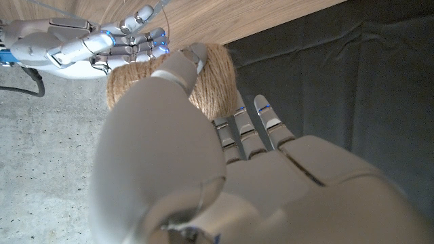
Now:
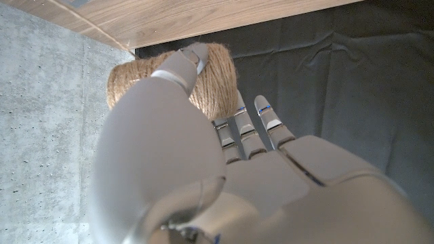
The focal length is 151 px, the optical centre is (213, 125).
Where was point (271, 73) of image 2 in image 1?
[295, 72]
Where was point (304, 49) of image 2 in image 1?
[330, 43]
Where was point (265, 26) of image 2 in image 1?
[287, 26]
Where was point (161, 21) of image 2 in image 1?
[191, 37]
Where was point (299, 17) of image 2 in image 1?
[323, 12]
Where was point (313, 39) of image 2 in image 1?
[340, 32]
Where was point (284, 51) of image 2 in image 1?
[308, 49]
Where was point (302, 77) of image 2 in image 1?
[328, 73]
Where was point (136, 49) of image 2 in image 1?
hidden
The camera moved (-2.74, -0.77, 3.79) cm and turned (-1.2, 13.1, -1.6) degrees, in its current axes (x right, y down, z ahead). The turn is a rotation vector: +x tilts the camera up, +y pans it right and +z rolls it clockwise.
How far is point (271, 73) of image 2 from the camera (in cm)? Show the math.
In image 1: (295, 72)
Lens distortion: small
With the camera's turn undone = (295, 72) rotated by (1.2, -13.1, 1.6) degrees = (256, 75)
Shift in x = 256 - 271 = -15 px
Pixels from centre = 256 - 213 = 43 px
Depth = (focal length · move right - pixels from centre · move ahead) / shift = (151 · (-2.74) - 43 · 3.79) / (-15) = (-413.74 - 162.97) / (-15) = -576.71 / (-15) = 38.4 cm
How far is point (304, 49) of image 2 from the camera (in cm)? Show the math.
In image 1: (330, 43)
Lens distortion: small, but non-square pixels can throw off triangulation
Depth by eye ≈ 35.3 cm
